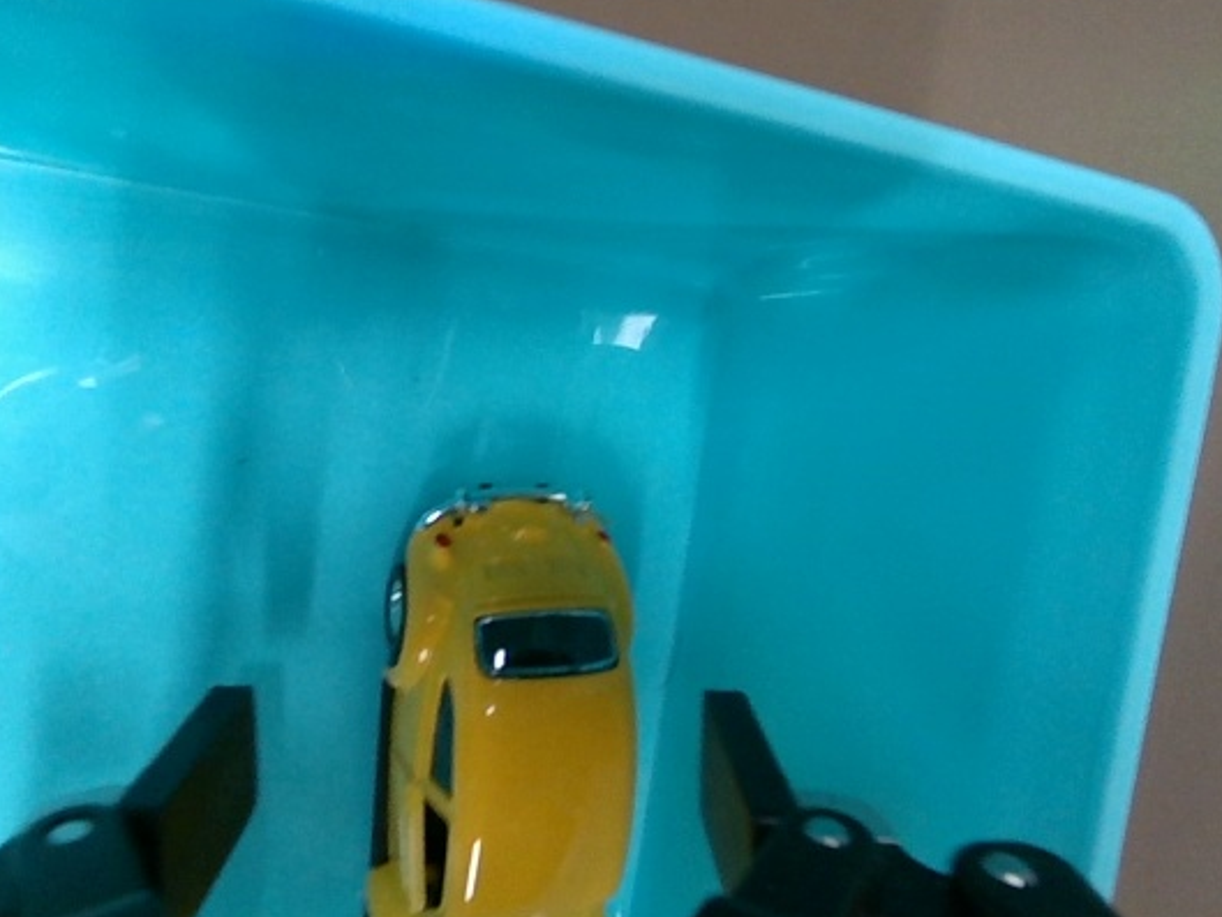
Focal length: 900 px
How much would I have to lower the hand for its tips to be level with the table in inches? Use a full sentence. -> The tool tip's height over the table is 0.9 inches.
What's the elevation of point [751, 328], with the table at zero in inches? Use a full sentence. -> Point [751, 328] is 0.6 inches above the table.
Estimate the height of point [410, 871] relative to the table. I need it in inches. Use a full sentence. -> Relative to the table, the height of point [410, 871] is 0.9 inches.
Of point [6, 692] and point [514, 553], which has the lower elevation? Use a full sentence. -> Of point [6, 692] and point [514, 553], point [6, 692] is lower.
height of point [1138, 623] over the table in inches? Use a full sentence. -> Relative to the table, the height of point [1138, 623] is 3.9 inches.
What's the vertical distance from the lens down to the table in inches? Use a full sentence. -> The lens's height over the table is 6.8 inches.
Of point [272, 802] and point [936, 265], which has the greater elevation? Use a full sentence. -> The one that's higher is point [936, 265].
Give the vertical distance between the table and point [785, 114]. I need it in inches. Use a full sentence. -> Relative to the table, the height of point [785, 114] is 3.9 inches.
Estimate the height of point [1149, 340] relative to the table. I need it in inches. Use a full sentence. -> Point [1149, 340] is 3.7 inches above the table.
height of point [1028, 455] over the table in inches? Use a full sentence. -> Relative to the table, the height of point [1028, 455] is 3.2 inches.
